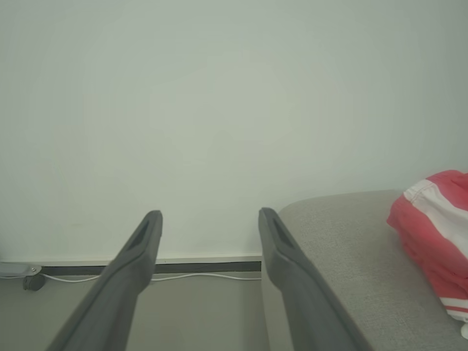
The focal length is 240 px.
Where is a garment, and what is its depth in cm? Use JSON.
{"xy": [453, 218], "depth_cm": 19.3}
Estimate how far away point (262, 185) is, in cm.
64.7
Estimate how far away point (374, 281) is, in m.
0.280
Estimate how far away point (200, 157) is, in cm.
61.9
